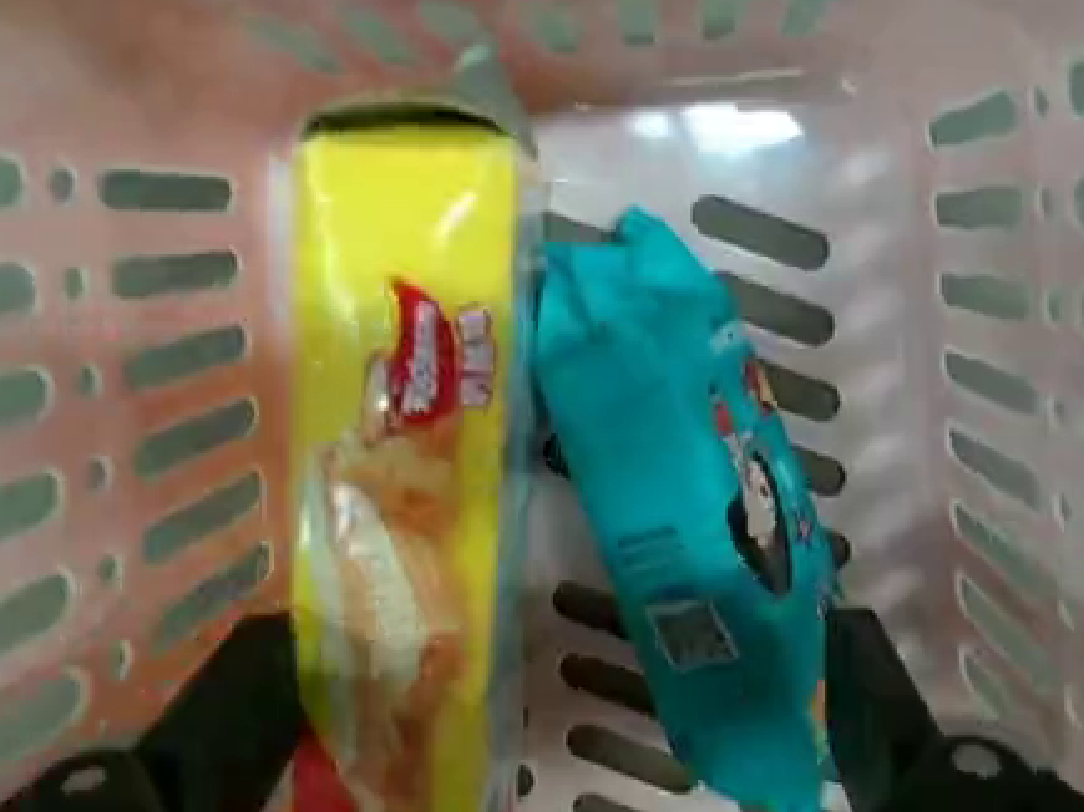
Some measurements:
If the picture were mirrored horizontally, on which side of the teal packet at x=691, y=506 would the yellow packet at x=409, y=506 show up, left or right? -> right
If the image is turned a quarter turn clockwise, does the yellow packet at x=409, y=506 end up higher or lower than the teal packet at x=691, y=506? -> higher
